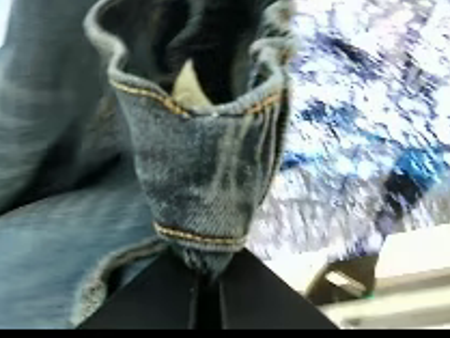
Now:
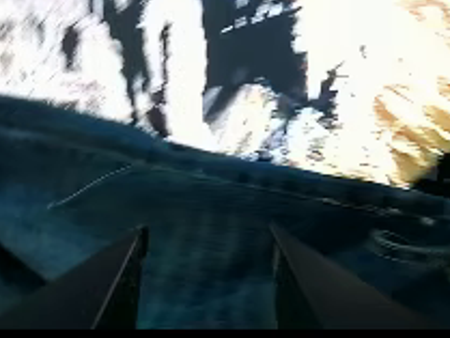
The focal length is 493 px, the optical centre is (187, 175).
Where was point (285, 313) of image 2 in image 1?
on the gripper
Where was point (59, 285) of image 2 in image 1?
on the gripper
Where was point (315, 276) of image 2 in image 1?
on the gripper
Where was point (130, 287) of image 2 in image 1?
on the gripper
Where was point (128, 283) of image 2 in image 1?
on the gripper
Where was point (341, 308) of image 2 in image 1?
on the gripper
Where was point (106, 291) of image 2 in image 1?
on the gripper
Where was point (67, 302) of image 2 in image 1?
on the gripper
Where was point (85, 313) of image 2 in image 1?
on the gripper
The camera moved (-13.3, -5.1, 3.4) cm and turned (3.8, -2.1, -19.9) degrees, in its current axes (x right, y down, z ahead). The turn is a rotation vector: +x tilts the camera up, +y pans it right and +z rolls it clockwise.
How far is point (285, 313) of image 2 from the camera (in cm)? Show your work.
In image 1: it moves with the camera, so can't triangulate
Depth ≈ 14.7 cm
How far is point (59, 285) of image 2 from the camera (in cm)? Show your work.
In image 1: it moves with the camera, so can't triangulate
Depth ≈ 12.0 cm
